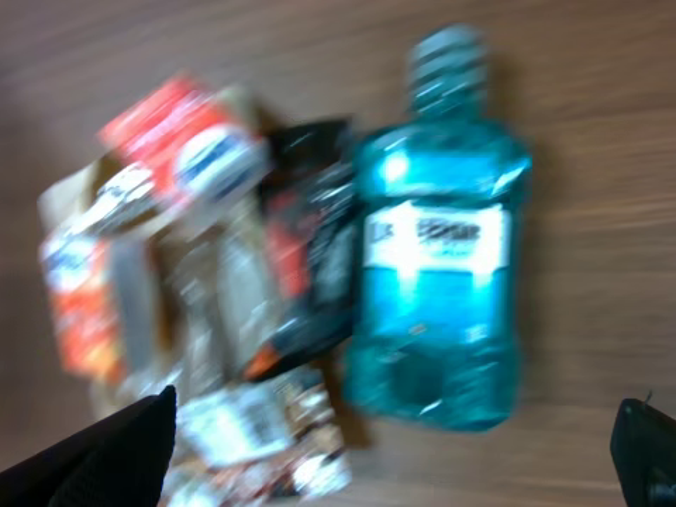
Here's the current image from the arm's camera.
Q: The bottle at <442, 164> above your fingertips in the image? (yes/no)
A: Yes.
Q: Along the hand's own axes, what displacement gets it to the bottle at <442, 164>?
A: Right by 2.0 cm / up by 2.5 cm / forward by 11.8 cm.
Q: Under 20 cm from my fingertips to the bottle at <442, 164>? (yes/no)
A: Yes.
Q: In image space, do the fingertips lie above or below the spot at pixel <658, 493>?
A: Above.
